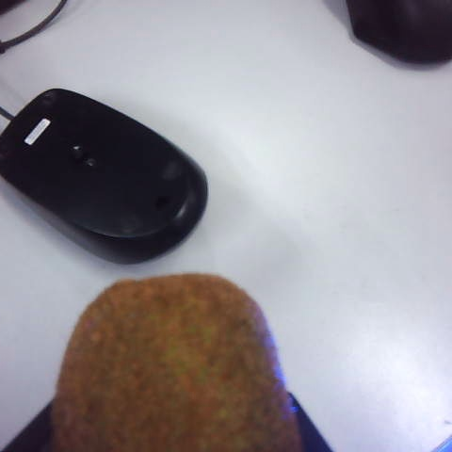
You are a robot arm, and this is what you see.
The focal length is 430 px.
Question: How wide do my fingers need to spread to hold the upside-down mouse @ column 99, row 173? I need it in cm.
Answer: 5 centimeters.

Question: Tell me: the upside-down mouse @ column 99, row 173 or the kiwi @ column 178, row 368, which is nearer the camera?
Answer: The kiwi.

